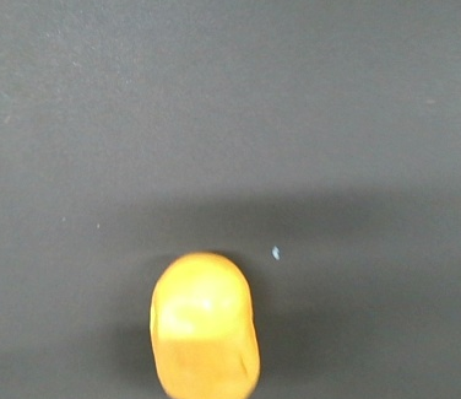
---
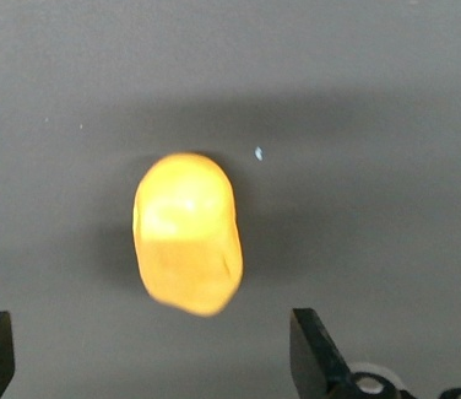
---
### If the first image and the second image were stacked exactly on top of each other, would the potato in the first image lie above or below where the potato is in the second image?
Below

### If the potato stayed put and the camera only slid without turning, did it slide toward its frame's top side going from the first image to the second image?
No

